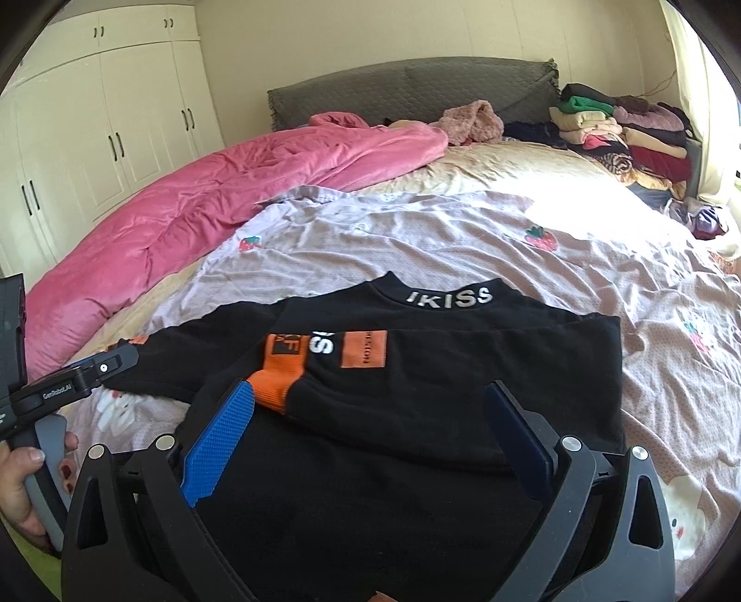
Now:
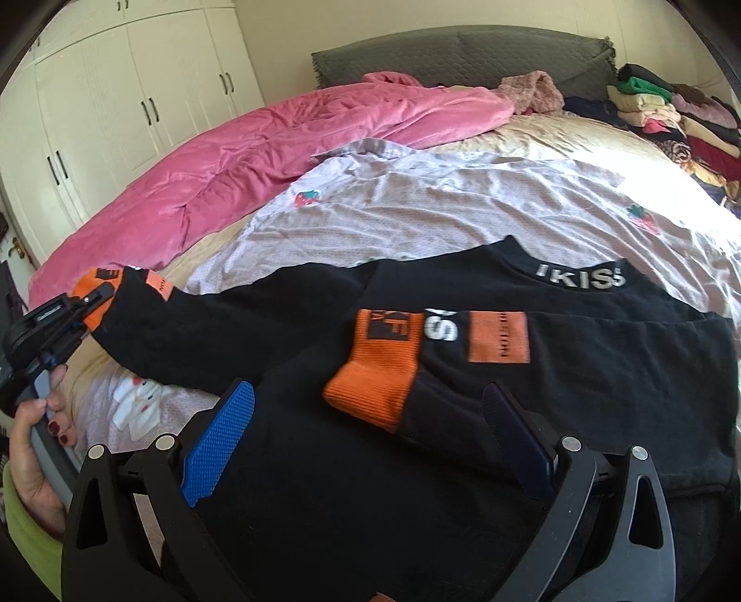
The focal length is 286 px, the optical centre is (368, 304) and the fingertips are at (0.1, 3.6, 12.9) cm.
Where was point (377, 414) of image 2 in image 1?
[272, 401]
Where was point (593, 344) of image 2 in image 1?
[440, 350]
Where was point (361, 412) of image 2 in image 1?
[264, 401]
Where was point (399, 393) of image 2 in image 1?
[286, 388]
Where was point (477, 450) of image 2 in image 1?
[332, 423]
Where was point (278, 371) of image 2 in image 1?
[214, 378]
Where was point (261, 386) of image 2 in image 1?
[202, 390]
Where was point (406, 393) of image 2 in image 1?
[290, 388]
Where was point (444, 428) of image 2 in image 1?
[311, 409]
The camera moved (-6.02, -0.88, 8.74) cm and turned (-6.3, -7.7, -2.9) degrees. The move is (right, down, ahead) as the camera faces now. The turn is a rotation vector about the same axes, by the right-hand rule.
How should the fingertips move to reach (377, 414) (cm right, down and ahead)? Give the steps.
In image 1: (272, 401)
Lens distortion: too large to triangulate
Estimated depth ≈ 15.4 cm
Right of the camera ≈ 0.5 cm
Down from the camera ≈ 6.3 cm
From the fingertips = (right, down, depth) − fingertips = (0.5, 6.3, 15.4) − (0.1, 3.6, 12.9) = (0.4, 2.7, 2.5) cm
Between the fingers? no
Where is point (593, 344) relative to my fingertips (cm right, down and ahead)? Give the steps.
In image 1: (440, 350)
Lens distortion: too large to triangulate
Estimated depth ≈ 15.5 cm
Right of the camera ≈ 16.0 cm
Down from the camera ≈ 2.8 cm
From the fingertips = (right, down, depth) − fingertips = (16.0, 2.8, 15.5) − (0.1, 3.6, 12.9) = (15.9, -0.8, 2.6) cm
Between the fingers? no
